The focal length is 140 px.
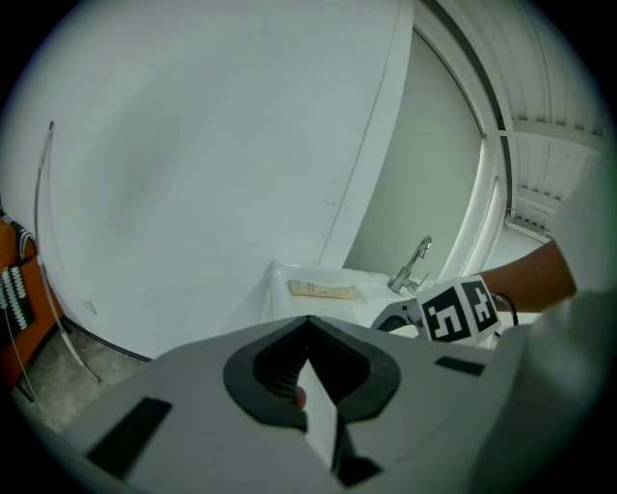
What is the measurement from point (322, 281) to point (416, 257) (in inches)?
15.28

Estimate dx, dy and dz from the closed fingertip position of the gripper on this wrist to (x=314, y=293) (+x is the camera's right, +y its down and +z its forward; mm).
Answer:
(10, 75, 267)

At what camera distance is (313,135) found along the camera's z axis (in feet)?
1.031

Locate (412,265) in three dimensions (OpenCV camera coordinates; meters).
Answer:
(0.417, 0.081, 0.509)

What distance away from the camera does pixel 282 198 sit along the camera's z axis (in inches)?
14.04

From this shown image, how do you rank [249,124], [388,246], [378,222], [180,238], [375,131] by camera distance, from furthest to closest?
[388,246] > [378,222] > [375,131] > [180,238] > [249,124]

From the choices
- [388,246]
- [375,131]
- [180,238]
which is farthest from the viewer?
[388,246]

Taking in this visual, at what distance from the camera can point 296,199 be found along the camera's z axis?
1.203ft

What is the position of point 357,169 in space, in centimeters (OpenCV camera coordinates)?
(14.0, -21.8, 37.5)

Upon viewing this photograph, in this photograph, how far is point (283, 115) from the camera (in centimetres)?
27.6

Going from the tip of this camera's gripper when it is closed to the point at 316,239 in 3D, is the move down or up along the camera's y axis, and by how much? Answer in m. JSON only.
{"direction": "up", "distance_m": 0.071}

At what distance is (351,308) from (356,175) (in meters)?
0.382

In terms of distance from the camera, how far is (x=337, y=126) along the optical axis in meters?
0.318

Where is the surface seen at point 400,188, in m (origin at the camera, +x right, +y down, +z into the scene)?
(0.490, -0.303, 0.667)

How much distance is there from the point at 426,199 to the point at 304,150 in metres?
0.876

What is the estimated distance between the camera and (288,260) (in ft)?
1.389

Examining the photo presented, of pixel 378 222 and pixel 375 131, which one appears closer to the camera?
pixel 375 131

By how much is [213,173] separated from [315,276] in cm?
38.3

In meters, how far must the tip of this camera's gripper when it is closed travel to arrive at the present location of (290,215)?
0.305

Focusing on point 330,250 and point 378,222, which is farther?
point 378,222

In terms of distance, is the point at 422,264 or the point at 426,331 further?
the point at 422,264

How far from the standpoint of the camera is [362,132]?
339 millimetres

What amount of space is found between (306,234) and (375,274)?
34.2 cm

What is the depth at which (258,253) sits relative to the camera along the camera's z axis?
39.1 centimetres

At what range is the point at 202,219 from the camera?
1.031 feet

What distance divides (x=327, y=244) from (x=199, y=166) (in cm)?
40.0

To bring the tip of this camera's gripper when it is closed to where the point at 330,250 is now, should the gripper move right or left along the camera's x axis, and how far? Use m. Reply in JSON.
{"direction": "right", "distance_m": 0.062}
